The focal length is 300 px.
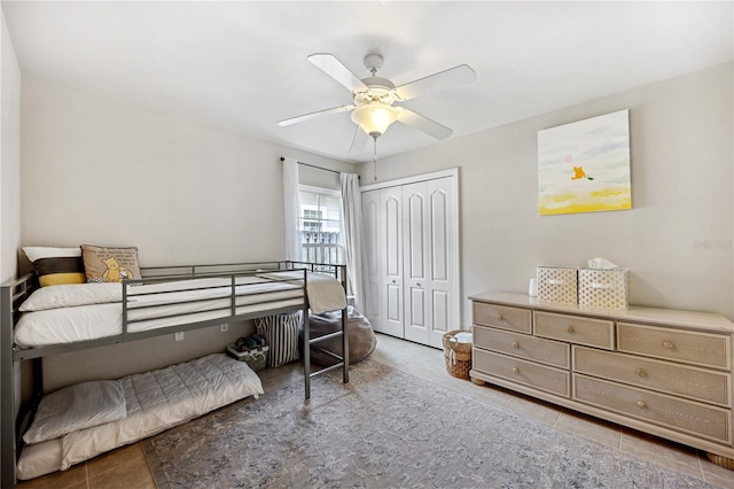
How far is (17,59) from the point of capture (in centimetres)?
205

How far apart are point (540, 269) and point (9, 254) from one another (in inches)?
151

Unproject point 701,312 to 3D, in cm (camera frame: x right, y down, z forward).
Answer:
(245, 50, 223)

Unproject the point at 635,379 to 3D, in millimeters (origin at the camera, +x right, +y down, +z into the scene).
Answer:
(1850, 927, 2096)

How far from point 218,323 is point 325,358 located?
4.61ft

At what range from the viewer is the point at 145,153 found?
9.11ft

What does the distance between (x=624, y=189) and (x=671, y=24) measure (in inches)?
46.6

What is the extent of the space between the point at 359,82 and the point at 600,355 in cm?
252

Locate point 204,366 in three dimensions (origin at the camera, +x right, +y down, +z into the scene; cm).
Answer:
(-151, 114, 283)

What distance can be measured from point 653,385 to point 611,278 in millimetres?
757

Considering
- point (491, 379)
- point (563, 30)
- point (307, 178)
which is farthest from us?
point (307, 178)

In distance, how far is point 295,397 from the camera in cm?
265

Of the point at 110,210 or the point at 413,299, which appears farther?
the point at 413,299

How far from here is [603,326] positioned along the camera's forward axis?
222 cm

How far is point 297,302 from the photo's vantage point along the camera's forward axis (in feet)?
8.74

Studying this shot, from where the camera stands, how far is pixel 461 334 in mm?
3318

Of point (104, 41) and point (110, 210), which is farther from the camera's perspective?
point (110, 210)

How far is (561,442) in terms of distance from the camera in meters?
2.04

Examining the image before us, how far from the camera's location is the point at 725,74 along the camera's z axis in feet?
7.13

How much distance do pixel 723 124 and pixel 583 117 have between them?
874mm

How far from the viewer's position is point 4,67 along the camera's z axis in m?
1.71

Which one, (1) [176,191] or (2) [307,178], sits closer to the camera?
(1) [176,191]

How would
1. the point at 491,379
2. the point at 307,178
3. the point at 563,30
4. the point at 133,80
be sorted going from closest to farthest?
the point at 563,30 < the point at 133,80 < the point at 491,379 < the point at 307,178
